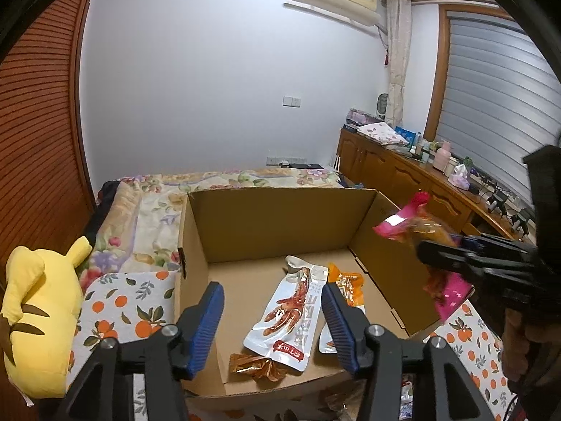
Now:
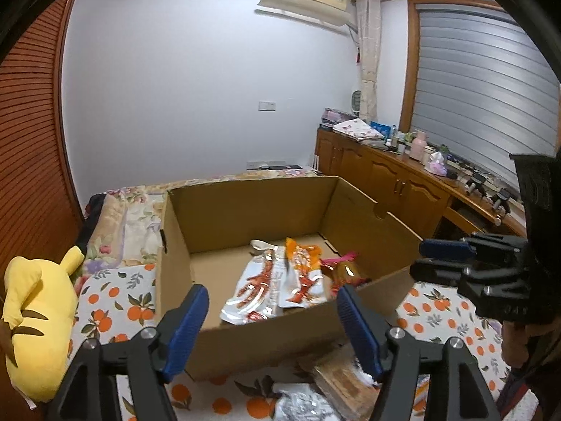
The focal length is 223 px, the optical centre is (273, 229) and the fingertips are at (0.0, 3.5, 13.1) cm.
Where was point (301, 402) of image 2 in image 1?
out of view
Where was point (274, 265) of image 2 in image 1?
[308, 288]
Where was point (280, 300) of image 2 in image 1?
[311, 329]
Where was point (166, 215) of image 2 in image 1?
[186, 225]
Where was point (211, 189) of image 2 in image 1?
[238, 194]
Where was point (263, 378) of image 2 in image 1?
[285, 412]
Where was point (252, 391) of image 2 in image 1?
out of view
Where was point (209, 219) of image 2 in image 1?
[234, 228]
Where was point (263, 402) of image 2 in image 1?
out of view
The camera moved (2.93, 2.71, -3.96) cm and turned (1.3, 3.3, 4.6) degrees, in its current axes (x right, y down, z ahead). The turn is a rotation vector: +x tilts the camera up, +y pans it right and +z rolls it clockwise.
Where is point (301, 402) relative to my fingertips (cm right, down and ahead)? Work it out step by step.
Same point in image 1: out of view, so can't triangulate
Depth ~ 17.4 cm
Right of the camera ~ 2.8 cm
Down from the camera ~ 17.6 cm
Offset = (right, down, depth) - fingertips = (2.8, 17.6, 17.4) - (0.0, 3.5, 13.1) = (2.8, 14.1, 4.3) cm
Is that point where the fingertips would close? no
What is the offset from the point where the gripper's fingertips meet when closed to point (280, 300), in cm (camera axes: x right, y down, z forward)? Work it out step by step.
Same point in image 1: (311, 329)
Lens distortion: too large to triangulate
Depth ~ 28.3 cm
Right of the camera ~ 0.9 cm
Down from the camera ~ 9.3 cm
Offset = (right, down, depth) - fingertips = (0.9, 9.3, 28.3) - (0.0, 3.5, 13.1) = (0.9, 5.8, 15.2) cm
Is that point where the fingertips would close? no
